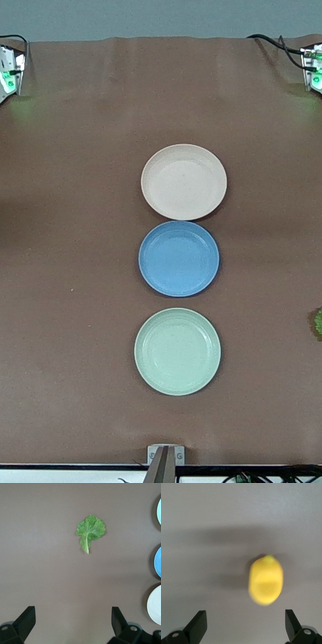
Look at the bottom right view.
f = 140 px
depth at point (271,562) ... 24 centimeters.
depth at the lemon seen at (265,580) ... 23 centimeters.
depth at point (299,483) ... 22 centimeters.
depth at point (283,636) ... 32 centimeters.
